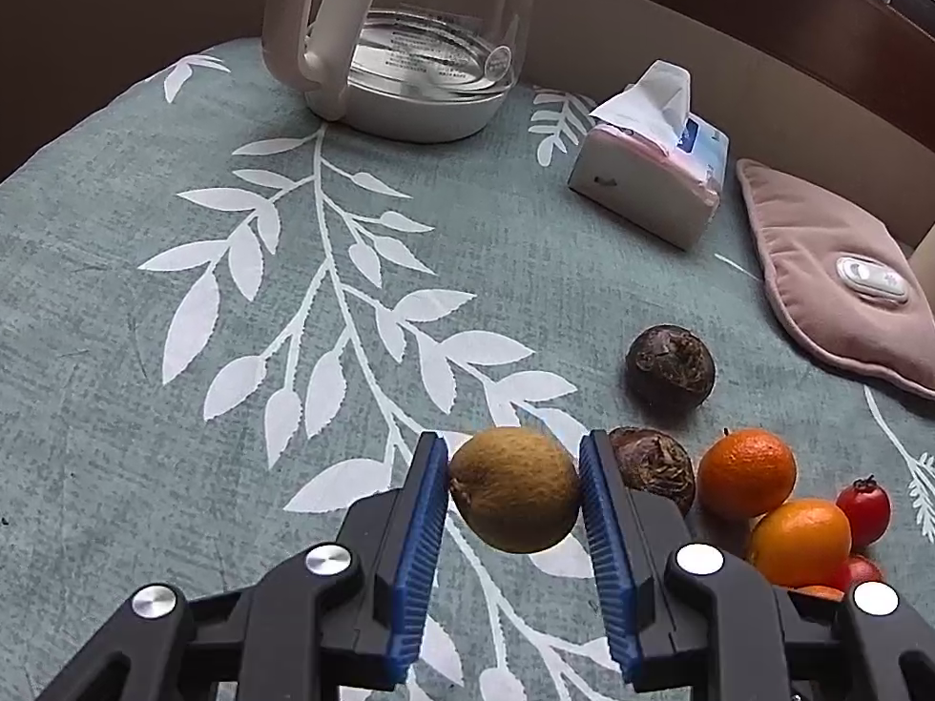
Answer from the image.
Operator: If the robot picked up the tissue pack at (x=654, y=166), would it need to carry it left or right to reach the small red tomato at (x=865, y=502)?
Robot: Right.
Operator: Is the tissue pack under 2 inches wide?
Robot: No.
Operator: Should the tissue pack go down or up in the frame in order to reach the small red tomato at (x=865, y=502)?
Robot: Down.
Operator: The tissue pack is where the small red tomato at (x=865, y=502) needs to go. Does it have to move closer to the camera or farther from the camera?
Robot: Farther.
